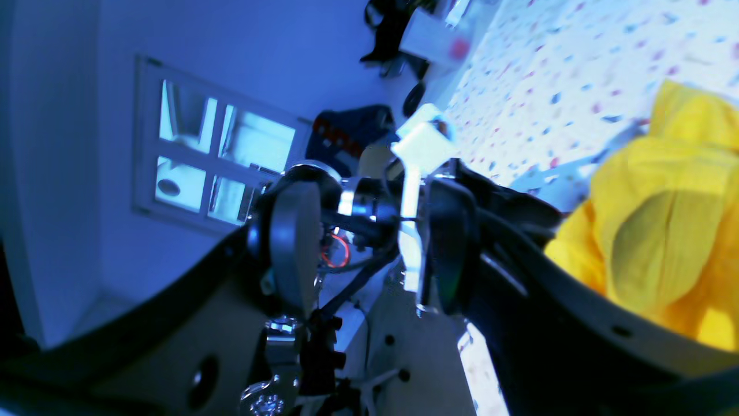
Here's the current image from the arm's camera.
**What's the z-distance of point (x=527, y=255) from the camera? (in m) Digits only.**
0.072

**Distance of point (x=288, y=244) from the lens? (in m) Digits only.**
0.082

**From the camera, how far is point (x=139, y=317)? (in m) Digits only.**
0.058

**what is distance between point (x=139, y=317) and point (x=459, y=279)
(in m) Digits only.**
0.071

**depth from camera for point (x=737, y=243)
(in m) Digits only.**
0.176

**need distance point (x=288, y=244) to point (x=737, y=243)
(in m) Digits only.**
0.249

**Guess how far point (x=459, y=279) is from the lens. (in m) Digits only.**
0.084

